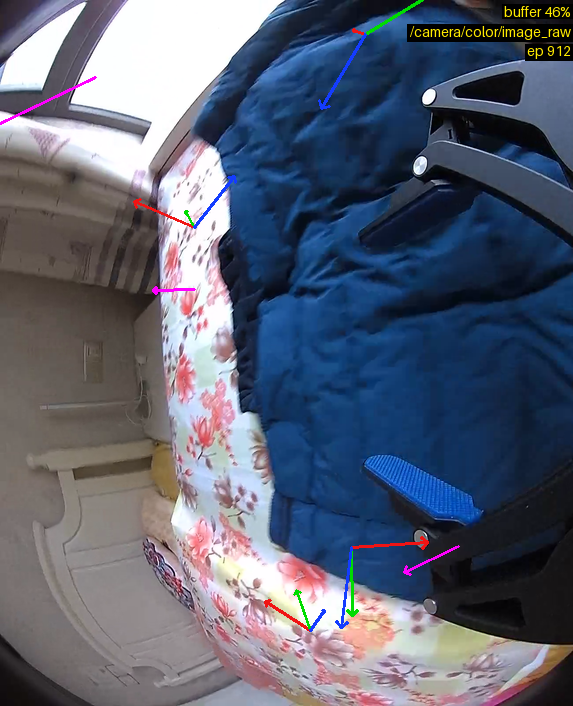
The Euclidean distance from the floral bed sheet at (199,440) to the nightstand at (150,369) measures 634mm.
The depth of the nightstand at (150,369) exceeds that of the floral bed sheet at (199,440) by 511mm.
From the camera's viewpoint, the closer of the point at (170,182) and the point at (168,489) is the point at (170,182).
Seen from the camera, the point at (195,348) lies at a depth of 378mm.
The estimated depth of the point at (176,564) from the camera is 620mm.
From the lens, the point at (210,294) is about 356mm away.
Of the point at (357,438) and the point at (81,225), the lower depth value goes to the point at (357,438).
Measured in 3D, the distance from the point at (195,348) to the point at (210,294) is 81mm.
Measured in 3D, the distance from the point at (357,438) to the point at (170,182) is 630mm.
